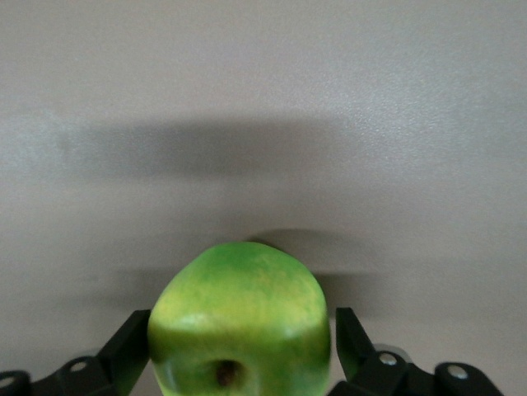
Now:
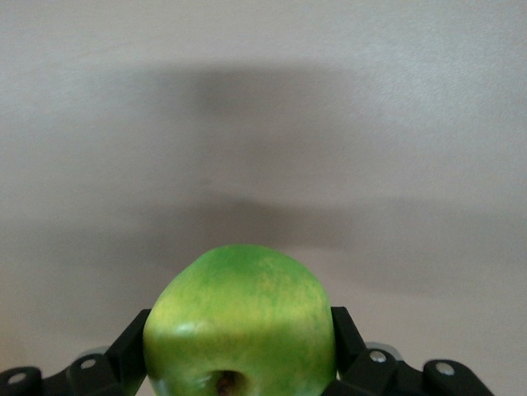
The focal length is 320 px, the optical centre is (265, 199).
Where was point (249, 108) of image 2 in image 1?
[131, 189]
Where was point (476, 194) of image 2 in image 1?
[419, 276]
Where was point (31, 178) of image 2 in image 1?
out of view
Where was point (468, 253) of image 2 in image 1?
[424, 350]
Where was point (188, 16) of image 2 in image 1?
[50, 88]
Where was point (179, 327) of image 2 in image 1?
moved
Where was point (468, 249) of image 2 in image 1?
[422, 345]
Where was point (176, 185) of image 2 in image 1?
[56, 286]
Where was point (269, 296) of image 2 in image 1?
moved
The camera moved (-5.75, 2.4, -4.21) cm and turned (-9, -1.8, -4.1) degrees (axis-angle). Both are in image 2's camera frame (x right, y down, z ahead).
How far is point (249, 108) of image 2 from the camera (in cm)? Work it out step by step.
Match in image 1: (131, 189)
Lens distortion: small
With the camera's turn undone = (131, 189) rotated by (9, 1.8, 4.1) degrees = (143, 129)
Parallax in x = 143 - 249 = -106 px
Pixels from centre = 143 - 265 = -122 px
Depth = (focal length * move right - pixels from centre * move ahead) / parallax = (320 * (-5.75) - (-122) * (-4.21)) / (-106) = (-1840 - 513.62) / (-106) = -2353.62 / (-106) = 22.2 cm
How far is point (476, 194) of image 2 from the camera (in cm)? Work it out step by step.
Match in image 1: (419, 276)
Lens distortion: small
With the camera's turn undone = (419, 276) rotated by (9, 1.8, 4.1) degrees = (423, 236)
Parallax in x = 423 - 476 = -53 px
Pixels from centre = 423 - 265 = 158 px
Depth = (focal length * move right - pixels from centre * move ahead) / parallax = (320 * (-5.75) - 158 * (-4.21)) / (-53) = (-1840 - (-665.18)) / (-53) = -1174.82 / (-53) = 22.2 cm
